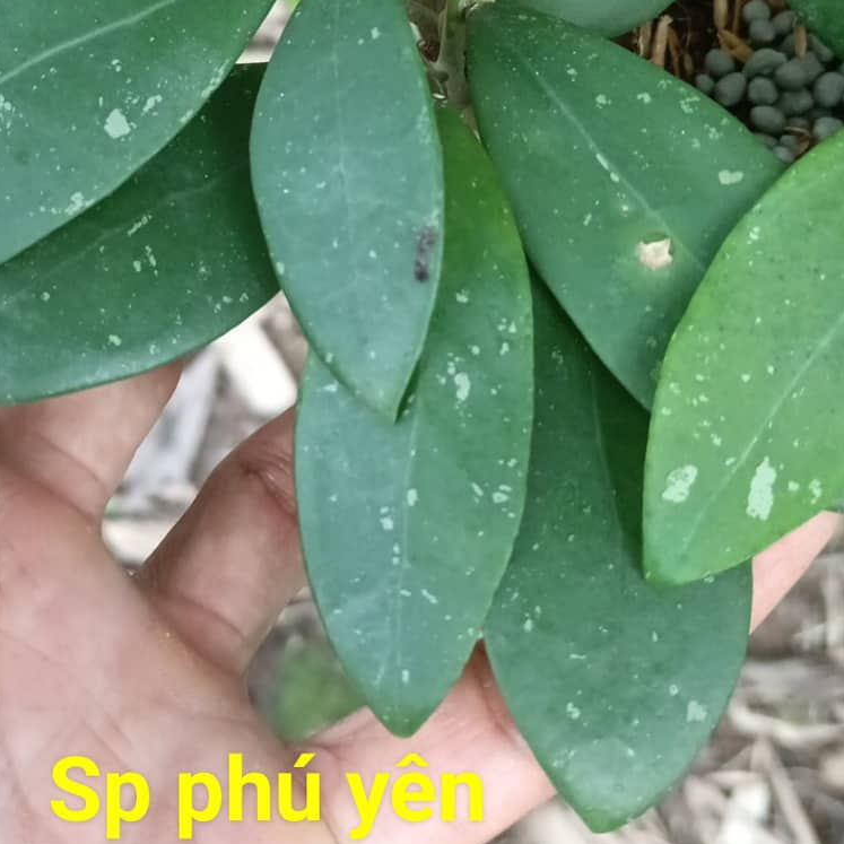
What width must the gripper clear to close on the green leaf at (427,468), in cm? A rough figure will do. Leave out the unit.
3
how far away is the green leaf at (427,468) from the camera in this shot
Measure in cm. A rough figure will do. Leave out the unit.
24
